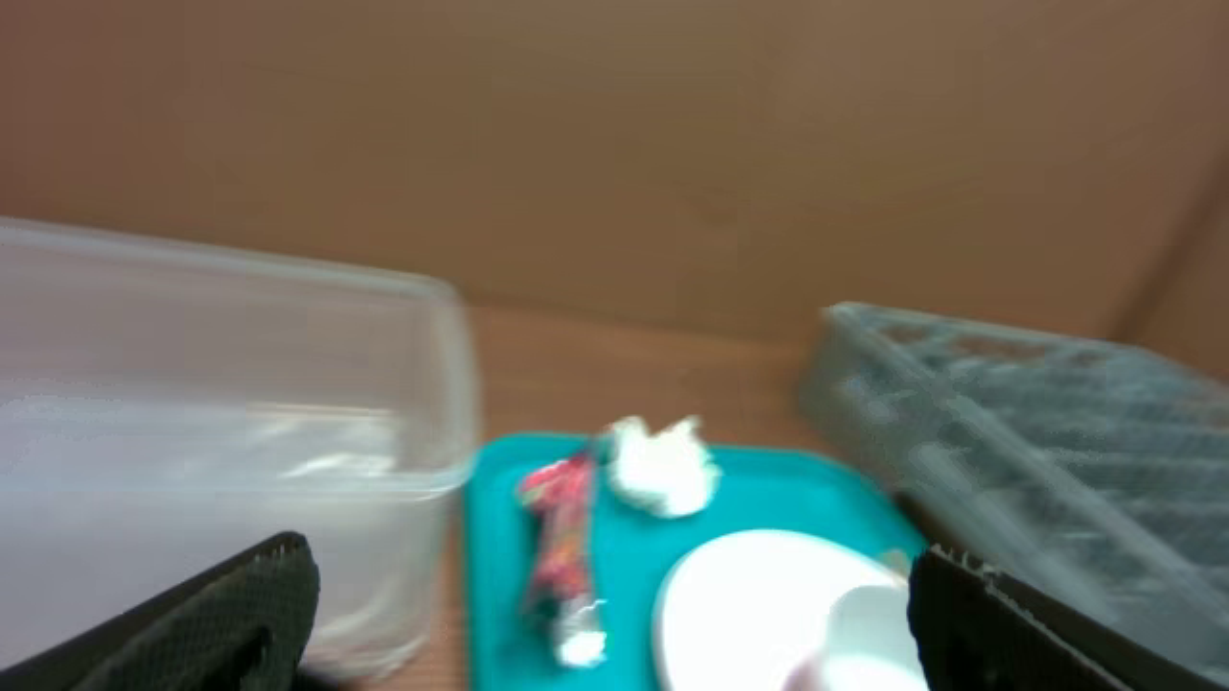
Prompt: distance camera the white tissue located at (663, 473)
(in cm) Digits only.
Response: 39.4

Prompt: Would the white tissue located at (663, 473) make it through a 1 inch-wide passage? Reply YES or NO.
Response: NO.

